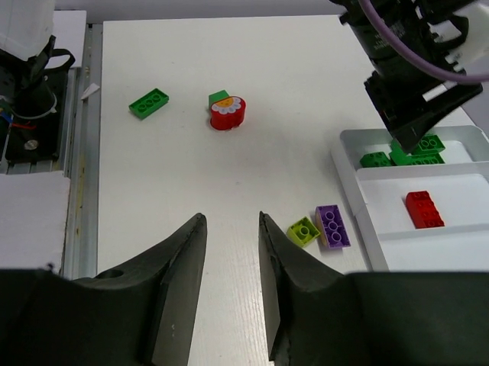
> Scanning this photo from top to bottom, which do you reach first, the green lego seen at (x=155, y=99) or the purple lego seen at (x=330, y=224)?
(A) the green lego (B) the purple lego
(A) the green lego
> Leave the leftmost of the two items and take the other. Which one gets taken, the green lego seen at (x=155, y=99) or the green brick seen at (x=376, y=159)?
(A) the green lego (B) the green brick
(B) the green brick
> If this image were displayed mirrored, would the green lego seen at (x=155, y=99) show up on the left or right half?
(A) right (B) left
(A) right
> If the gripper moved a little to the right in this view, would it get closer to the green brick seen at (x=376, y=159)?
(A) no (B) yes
(B) yes
